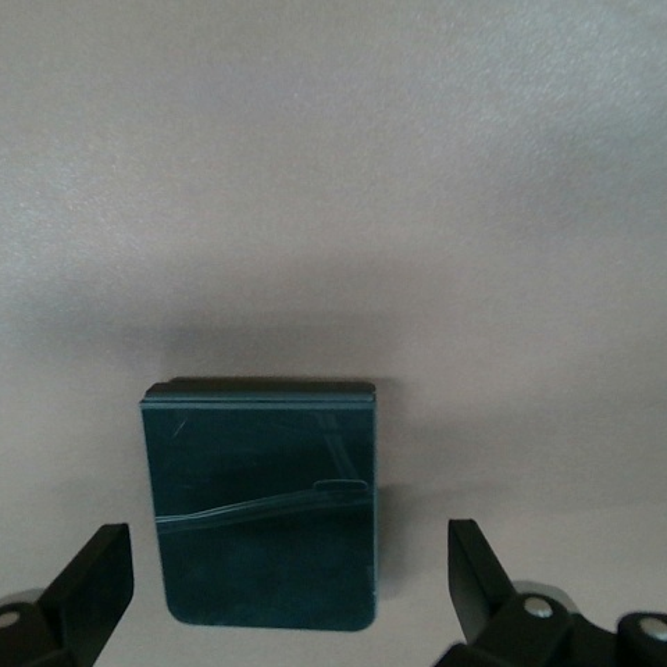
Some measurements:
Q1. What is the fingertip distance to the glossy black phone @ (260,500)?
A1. 1.7 cm.

